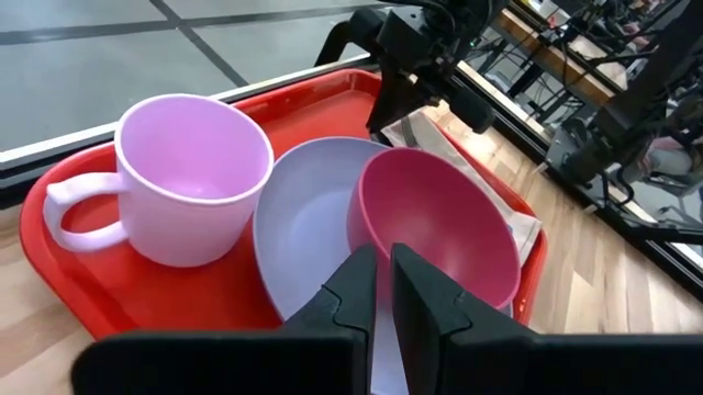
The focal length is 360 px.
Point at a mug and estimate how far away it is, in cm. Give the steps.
Location: (193, 151)
Endpoints: (147, 256), (172, 95)
Span in the image = sqrt((172 - 147)^2 + (256 - 95)^2) = 163 px
Real span ≈ 10.5 cm
Distance = focal length * real span / span in the image = 360 * 10.5 / 163 = 23.2 cm
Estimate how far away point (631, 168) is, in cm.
58.3
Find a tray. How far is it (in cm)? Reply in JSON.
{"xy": [125, 294], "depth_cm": 22.9}
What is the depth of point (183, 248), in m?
0.22
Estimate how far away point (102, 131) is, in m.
0.28
